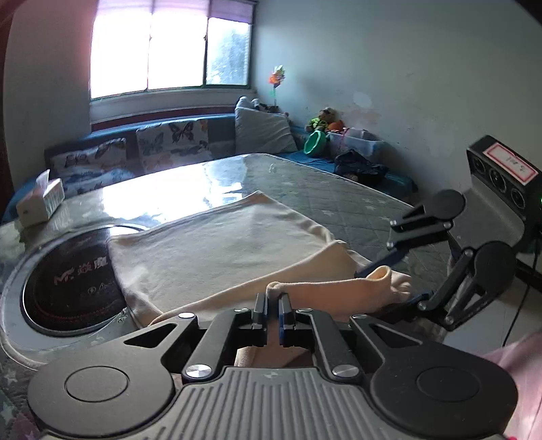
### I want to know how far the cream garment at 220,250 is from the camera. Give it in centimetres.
Looks like 31.5 cm.

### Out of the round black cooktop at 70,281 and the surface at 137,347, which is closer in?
The surface at 137,347.

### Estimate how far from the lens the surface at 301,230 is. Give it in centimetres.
37.0 cm, roughly.

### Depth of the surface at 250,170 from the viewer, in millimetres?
Depth: 647 mm.

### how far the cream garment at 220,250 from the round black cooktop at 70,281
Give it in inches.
It's about 8.4 in.

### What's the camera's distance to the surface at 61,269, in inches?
Roughly 10.4 in.

